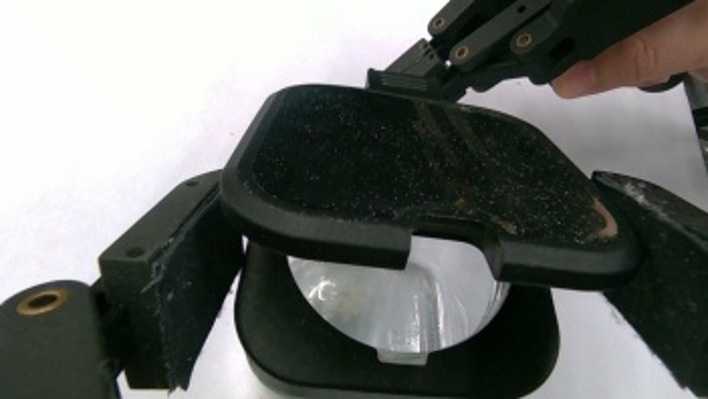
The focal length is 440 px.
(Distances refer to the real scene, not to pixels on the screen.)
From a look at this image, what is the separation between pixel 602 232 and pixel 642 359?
5.90 inches

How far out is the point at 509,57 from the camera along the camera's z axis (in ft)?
0.477

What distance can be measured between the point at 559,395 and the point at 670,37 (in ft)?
0.451

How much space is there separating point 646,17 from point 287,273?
0.131 m

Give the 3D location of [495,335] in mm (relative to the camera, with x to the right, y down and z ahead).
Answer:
(32, 31, 100)

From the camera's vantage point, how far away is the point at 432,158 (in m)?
0.087

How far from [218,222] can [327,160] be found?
2.6 centimetres

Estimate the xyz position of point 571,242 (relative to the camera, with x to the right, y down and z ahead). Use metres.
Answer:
(0.035, 0.007, 0.070)

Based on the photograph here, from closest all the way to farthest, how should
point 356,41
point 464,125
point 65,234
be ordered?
1. point 464,125
2. point 65,234
3. point 356,41

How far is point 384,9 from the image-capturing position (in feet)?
0.976

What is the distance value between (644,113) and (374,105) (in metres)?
0.242

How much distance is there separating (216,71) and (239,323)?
19.3 cm

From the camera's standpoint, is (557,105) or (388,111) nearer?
(388,111)

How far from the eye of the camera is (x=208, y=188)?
0.294 ft

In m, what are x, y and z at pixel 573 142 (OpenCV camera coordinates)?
(0.127, -0.033, 0.247)

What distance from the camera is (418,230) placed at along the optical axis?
71 mm

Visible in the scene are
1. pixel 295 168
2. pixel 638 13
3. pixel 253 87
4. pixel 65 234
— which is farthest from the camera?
pixel 253 87

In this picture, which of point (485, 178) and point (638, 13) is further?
point (638, 13)

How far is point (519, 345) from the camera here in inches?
3.90

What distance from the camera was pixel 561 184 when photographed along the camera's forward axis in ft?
0.276

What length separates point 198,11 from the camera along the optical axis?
27.4cm

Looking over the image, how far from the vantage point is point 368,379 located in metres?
0.092
